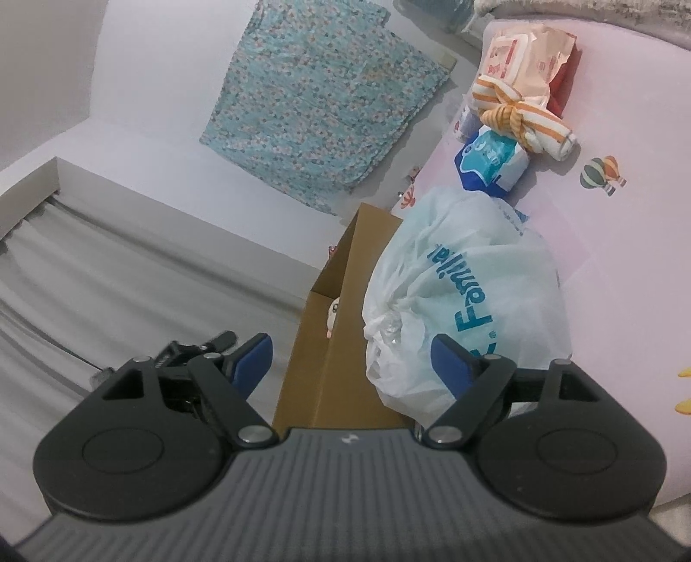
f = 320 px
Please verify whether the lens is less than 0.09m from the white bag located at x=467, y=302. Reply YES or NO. NO.
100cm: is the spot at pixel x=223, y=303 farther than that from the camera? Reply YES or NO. YES.
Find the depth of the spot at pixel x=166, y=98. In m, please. Close to 1.839m.
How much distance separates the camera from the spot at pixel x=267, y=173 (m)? The camera is 2.088m from the spot at pixel x=267, y=173.
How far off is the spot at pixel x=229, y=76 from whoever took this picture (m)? The depth is 1.703m.
